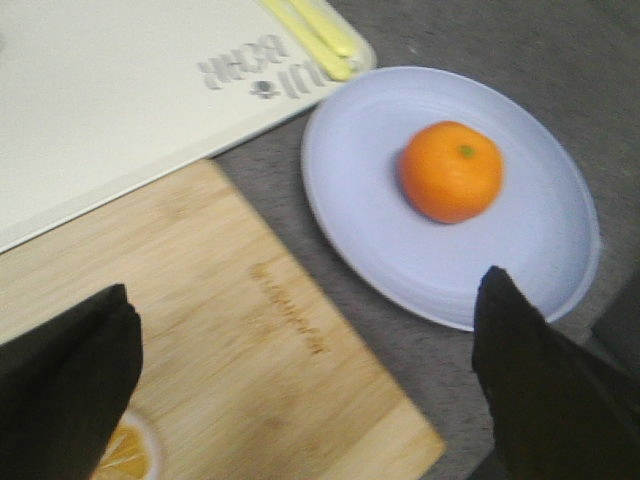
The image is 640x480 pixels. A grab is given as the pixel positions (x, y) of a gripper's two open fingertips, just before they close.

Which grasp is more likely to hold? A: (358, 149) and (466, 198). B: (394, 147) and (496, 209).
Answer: B

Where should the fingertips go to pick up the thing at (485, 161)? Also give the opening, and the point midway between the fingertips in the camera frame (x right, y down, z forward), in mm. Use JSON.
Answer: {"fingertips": [[392, 153], [501, 197]], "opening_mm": 86, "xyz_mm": [93, -31, 362]}

